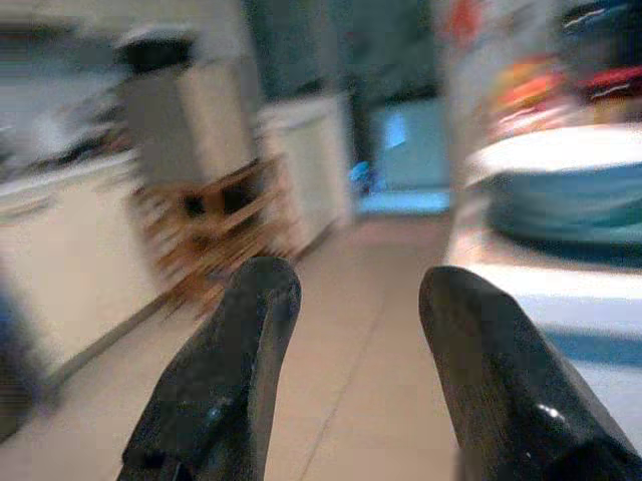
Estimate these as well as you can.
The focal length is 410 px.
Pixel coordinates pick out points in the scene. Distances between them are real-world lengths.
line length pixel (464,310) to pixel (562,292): 205 millimeters
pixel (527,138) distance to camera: 439 millimeters
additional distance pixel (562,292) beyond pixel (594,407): 186 millimeters
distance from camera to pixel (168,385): 61 millimeters
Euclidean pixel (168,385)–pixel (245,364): 12 millimeters
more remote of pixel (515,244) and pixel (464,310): pixel (515,244)
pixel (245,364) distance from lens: 62 millimeters
